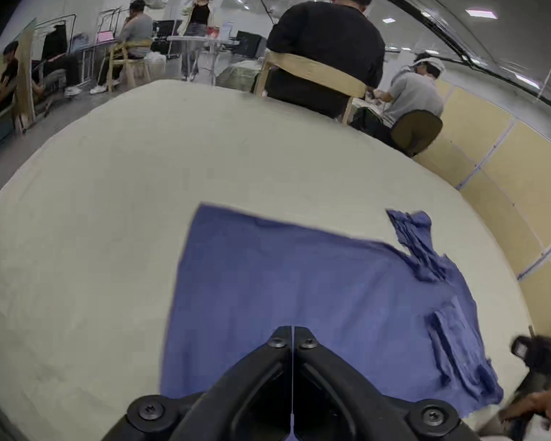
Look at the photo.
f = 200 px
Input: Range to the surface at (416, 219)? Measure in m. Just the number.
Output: 0.414
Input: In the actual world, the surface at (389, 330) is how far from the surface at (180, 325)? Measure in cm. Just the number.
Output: 26.3
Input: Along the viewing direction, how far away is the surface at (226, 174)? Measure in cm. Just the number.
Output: 35.4
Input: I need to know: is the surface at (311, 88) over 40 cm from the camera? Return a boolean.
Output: true
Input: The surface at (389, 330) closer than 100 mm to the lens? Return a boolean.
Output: false
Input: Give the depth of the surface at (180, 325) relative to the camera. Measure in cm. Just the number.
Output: 17.6
